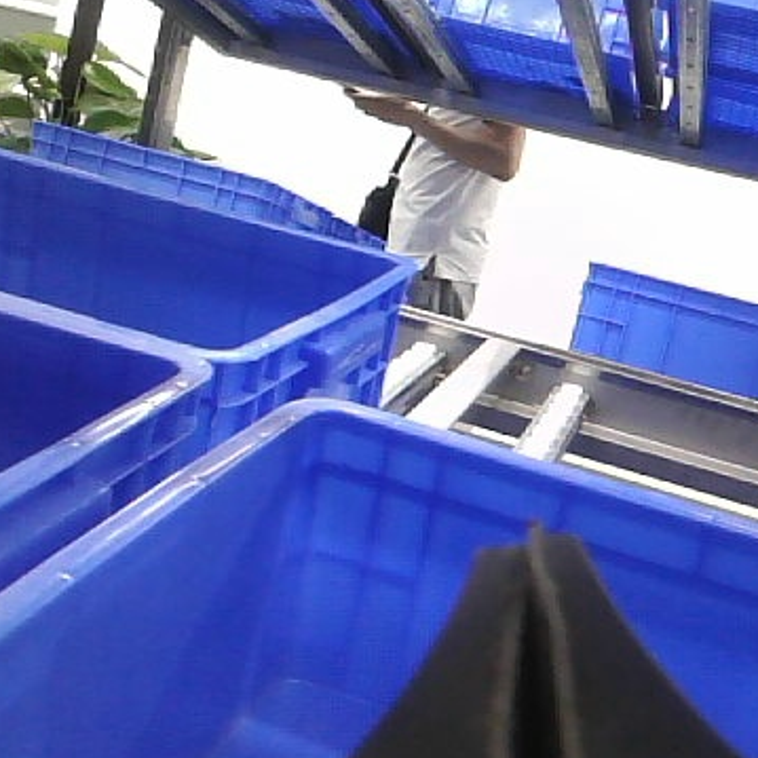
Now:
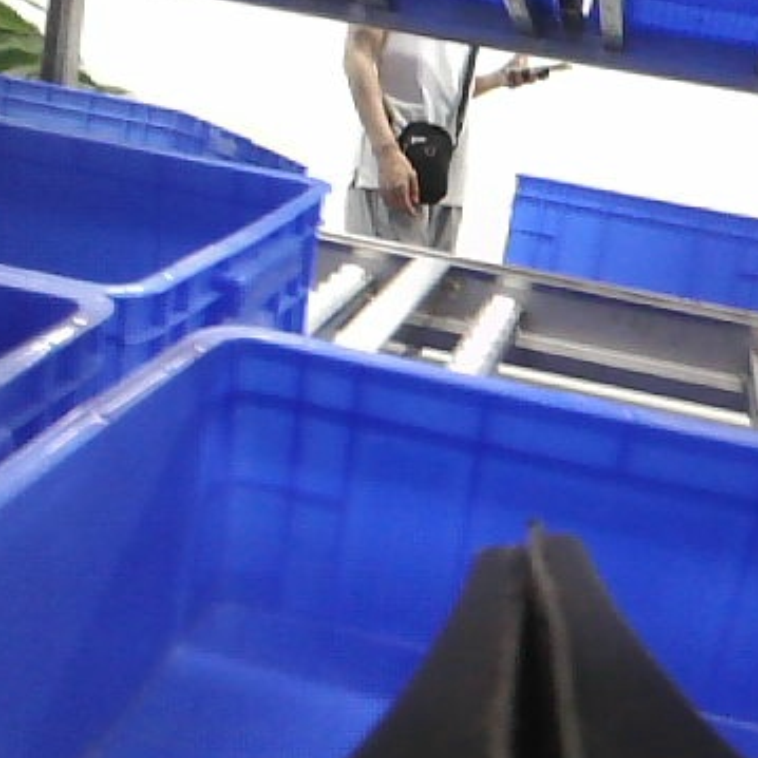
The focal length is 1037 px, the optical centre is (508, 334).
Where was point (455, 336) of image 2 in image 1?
[523, 421]
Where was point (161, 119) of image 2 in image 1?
[250, 187]
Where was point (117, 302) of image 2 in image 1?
[214, 367]
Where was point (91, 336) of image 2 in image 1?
[189, 399]
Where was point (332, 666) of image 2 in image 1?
hidden
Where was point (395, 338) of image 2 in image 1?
[465, 419]
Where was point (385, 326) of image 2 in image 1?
[455, 405]
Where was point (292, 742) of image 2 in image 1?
out of view
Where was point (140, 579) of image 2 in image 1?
[215, 645]
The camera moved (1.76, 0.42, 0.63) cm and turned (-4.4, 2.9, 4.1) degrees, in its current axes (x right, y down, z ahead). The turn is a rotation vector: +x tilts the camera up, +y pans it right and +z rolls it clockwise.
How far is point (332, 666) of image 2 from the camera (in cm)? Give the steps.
Same point in image 1: hidden, so can't triangulate
Depth ≈ 53.2 cm
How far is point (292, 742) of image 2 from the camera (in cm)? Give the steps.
Same point in image 1: out of view, so can't triangulate
Depth ≈ 48.2 cm
